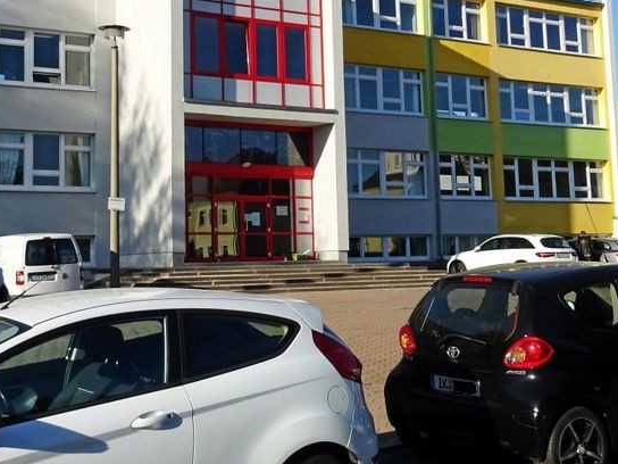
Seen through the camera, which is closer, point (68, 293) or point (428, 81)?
point (68, 293)

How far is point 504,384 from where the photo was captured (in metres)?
6.00

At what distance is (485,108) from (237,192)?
43.9 feet

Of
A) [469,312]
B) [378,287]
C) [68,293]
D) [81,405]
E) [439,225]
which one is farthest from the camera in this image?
[439,225]

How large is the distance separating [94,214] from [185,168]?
3171mm

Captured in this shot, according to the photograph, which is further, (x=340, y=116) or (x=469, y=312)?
(x=340, y=116)

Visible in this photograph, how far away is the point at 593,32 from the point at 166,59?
22911 mm

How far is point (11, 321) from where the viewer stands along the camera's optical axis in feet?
14.0

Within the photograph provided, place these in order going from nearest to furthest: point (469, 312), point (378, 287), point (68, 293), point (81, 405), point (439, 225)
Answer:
point (81, 405)
point (68, 293)
point (469, 312)
point (378, 287)
point (439, 225)

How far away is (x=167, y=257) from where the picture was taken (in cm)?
2344

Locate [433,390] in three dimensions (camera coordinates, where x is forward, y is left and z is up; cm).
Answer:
(651, -93, -120)

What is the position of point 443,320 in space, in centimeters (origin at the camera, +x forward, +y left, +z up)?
(670, -103, -69)

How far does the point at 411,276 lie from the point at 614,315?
19378mm

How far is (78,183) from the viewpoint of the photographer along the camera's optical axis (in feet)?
83.0

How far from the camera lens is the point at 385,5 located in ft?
109

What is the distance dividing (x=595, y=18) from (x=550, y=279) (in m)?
35.9

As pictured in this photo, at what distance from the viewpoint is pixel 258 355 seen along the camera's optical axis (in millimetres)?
4678

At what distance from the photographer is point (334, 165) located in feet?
87.4

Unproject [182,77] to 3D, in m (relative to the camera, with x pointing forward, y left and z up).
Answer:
(24.03, 3.63, 4.39)

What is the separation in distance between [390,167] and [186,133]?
9.47 m

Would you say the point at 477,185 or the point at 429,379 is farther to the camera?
the point at 477,185

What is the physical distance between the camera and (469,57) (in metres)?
35.0

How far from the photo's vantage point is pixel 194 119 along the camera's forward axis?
25.3 metres
